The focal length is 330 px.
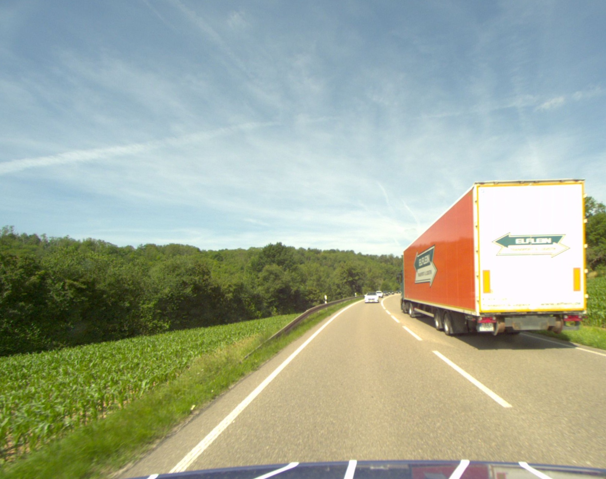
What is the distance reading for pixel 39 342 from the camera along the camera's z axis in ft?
105

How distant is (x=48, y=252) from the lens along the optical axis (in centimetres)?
3782

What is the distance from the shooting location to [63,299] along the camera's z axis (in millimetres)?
33750

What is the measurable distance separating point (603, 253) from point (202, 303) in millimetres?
46012

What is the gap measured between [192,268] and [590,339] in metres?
43.8

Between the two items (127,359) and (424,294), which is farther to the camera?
(127,359)

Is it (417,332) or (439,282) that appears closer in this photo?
(439,282)

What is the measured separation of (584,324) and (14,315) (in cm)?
3931

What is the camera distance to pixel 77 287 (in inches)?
1348

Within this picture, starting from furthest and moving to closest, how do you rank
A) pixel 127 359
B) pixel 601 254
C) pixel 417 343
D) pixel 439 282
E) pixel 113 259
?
pixel 113 259 > pixel 127 359 > pixel 439 282 > pixel 417 343 > pixel 601 254

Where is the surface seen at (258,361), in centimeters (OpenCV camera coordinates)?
(-99, 282, 757)

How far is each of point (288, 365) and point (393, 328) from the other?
788cm

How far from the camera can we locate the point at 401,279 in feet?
70.7

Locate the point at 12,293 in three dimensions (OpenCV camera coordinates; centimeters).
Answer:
(-2360, 477, 3131)

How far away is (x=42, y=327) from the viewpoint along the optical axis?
107 feet

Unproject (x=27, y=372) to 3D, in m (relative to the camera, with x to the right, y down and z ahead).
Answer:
(-11.46, 5.76, 15.29)

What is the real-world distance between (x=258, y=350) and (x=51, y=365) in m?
13.4

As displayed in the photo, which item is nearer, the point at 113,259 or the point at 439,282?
the point at 439,282

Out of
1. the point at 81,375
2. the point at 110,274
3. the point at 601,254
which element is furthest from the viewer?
the point at 110,274

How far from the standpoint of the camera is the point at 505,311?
5.49 metres

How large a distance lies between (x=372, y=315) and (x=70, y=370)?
15622 mm

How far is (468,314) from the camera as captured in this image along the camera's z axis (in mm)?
7787

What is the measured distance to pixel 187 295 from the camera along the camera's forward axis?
4330 cm
